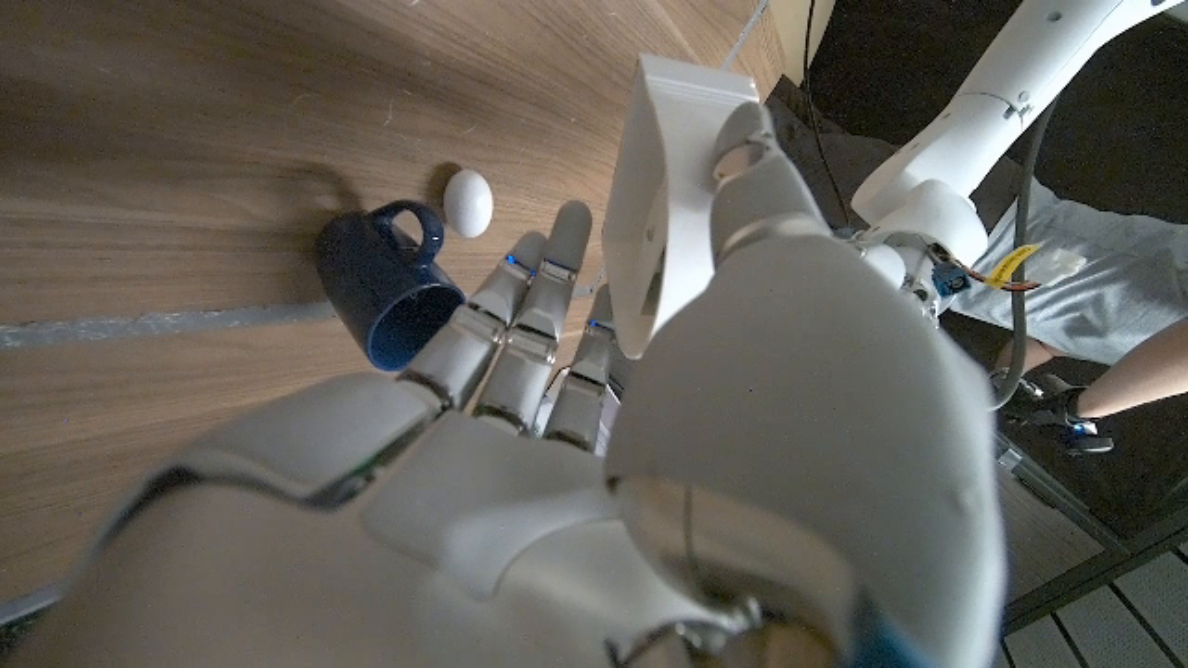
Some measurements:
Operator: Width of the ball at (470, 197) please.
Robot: approximately 0.043 meters
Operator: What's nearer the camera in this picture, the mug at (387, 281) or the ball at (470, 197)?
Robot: the mug
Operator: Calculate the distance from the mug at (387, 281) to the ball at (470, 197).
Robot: approximately 0.121 meters
